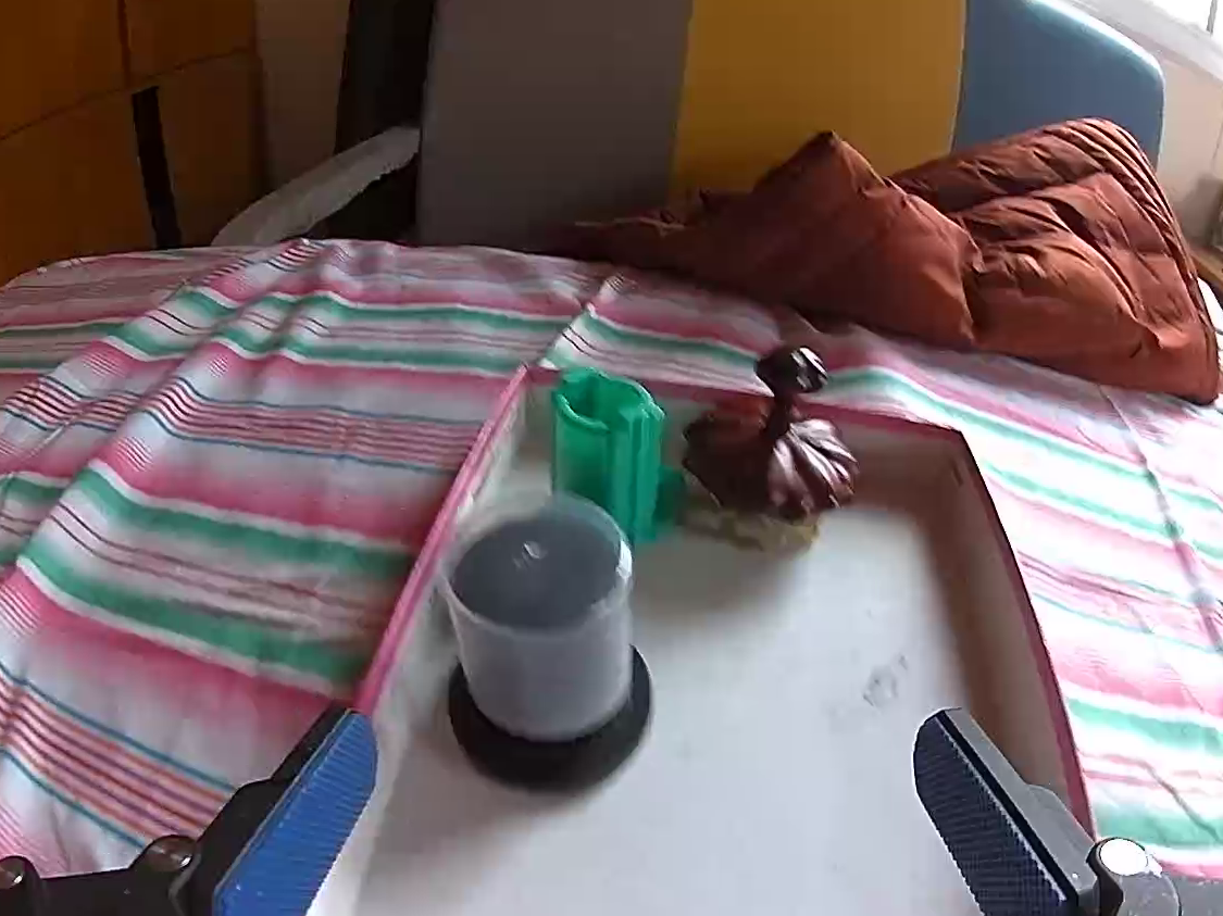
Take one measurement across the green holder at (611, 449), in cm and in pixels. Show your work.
Real size ≈ 3.6 cm
Edges: (551, 456), (664, 454)
Size in pixels = √((664 − 551)² + (456 − 454)²) = 113 px
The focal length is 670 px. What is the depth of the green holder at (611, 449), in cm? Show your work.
Depth = focal length × real size ÷ size in pixels = 670 × 3.6 ÷ 113 = 21.3 cm
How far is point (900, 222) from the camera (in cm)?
34.2
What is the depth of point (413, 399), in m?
0.300
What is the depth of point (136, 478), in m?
0.249
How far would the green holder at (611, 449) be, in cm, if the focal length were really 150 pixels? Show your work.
Depth = focal length × real size ÷ size in pixels = 150 × 3.6 ÷ 113 = 4.8 cm
